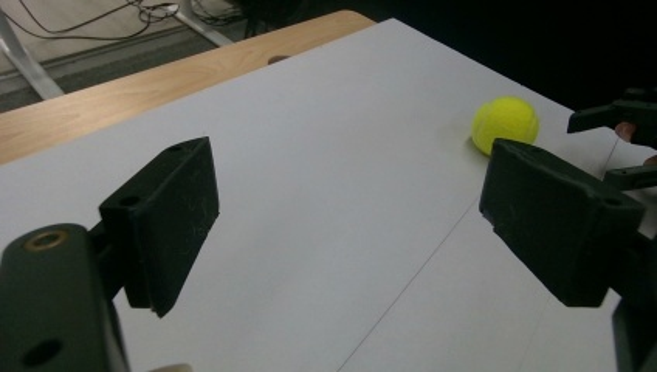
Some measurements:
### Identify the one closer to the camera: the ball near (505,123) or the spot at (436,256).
Pretty sure it's the spot at (436,256).

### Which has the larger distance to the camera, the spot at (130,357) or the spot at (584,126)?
The spot at (584,126) is further away.

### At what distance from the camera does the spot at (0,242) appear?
Around 23.3 cm.

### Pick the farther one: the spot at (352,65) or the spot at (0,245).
The spot at (352,65), by depth.

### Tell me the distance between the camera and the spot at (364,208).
Roughly 30.6 cm from the viewpoint.

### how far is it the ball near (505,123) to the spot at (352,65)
I get 22.6 cm.

